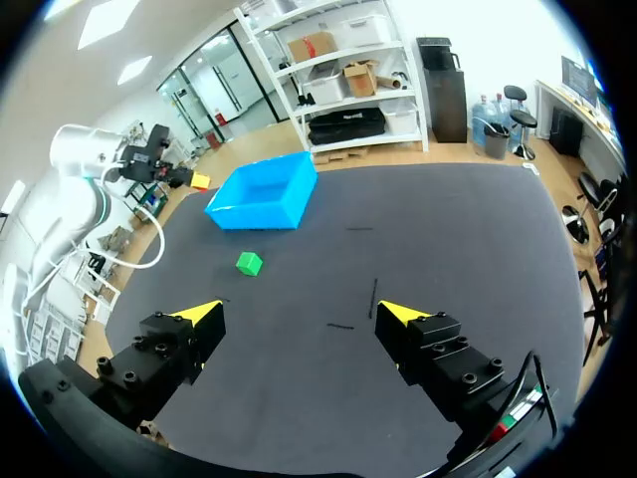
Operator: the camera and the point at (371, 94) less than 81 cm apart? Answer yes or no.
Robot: no
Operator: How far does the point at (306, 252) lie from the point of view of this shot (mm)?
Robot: 357 mm, roughly.
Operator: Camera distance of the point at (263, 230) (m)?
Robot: Around 0.438 m.
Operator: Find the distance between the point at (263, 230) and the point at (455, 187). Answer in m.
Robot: My estimate is 0.396 m.
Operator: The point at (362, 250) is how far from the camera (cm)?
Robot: Approximately 31.7 cm.
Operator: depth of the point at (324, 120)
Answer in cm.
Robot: The camera is 180.5 cm from the point at (324, 120).
